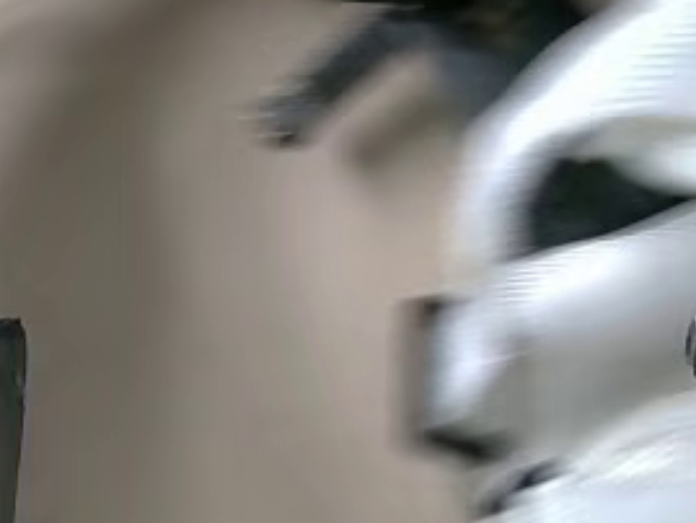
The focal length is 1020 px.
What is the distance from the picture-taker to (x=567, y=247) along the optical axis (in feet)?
0.48

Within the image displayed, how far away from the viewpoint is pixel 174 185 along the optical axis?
0.30 metres

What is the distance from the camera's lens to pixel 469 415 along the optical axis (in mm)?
154

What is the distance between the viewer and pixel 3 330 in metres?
0.09

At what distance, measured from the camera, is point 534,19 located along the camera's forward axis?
0.622ft

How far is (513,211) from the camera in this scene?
0.501ft

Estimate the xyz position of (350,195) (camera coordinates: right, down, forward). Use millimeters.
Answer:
(0, -18, 272)

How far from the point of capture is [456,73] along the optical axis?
0.20 metres

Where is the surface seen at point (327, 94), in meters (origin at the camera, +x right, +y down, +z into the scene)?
(-0.005, -0.037, 0.227)

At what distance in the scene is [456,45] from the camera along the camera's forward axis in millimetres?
198

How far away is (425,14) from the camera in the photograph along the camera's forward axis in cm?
19.9

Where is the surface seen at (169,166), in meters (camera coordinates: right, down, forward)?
(-0.055, -0.029, 0.308)
